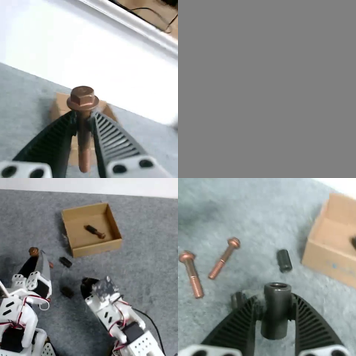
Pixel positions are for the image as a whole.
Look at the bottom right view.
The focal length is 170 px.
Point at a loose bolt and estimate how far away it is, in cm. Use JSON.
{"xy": [191, 275], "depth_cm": 21.8}
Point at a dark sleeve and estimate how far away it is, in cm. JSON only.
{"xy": [275, 319], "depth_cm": 11.5}
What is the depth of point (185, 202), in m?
0.321
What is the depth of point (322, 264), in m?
0.249
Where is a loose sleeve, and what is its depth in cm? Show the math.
Location: (284, 260)
Endpoints: (280, 249), (286, 271)
Apparent size = √((286 − 280)² + (271 − 249)²) = 23 px
True size ≈ 3.6 cm
Depth = focal length × true size / apparent size = 170 × 3.6 / 23 = 26.6 cm
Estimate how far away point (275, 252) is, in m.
0.271
